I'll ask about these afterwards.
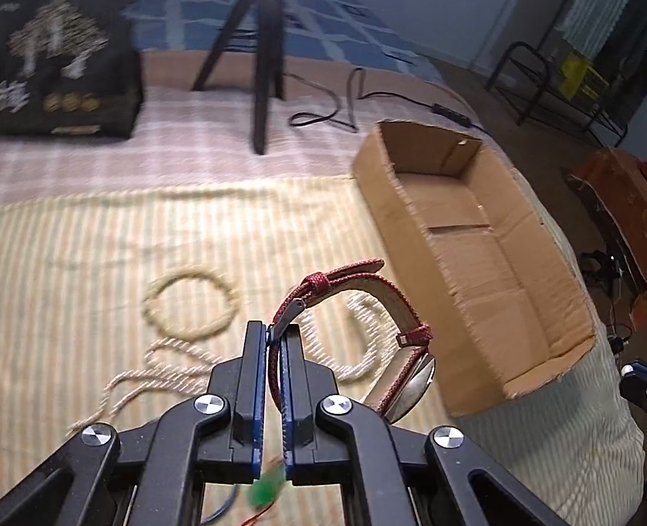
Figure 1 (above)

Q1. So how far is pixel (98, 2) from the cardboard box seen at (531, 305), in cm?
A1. 49.5 cm.

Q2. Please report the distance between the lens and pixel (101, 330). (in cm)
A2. 20.0 cm.

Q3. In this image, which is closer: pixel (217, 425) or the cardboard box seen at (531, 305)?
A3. Pixel (217, 425).

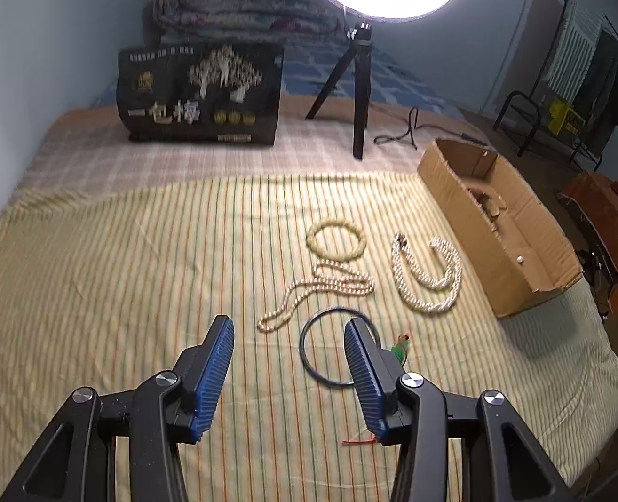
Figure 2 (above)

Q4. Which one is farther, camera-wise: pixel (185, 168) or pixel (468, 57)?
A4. Pixel (468, 57).

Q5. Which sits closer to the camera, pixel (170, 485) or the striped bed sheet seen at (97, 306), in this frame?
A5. Pixel (170, 485).

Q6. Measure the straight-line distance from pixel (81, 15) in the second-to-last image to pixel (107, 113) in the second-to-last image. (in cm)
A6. 9.6 cm.

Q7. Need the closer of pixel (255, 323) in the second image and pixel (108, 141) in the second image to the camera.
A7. Pixel (255, 323) in the second image.

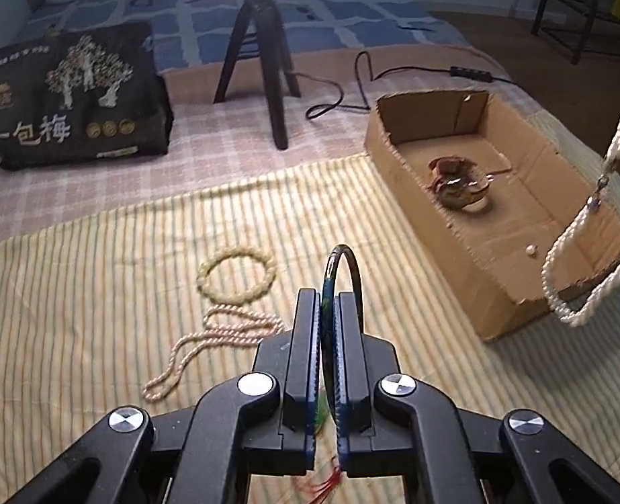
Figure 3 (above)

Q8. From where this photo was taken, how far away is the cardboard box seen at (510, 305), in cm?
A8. 26.1 cm.

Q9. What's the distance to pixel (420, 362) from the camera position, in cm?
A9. 29.7 cm.

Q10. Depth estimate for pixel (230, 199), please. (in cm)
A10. 38.9 cm.

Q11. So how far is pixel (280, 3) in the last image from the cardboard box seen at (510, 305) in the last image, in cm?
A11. 82.2 cm.

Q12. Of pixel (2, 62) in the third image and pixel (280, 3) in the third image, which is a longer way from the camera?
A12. Pixel (280, 3) in the third image.

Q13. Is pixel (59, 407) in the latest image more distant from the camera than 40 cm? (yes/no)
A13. No.

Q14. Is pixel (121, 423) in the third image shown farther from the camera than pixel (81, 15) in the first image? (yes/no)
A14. No.

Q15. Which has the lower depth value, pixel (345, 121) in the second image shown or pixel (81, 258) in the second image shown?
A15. Pixel (81, 258) in the second image shown.

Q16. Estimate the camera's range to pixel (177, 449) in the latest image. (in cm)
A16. 6.9 cm.

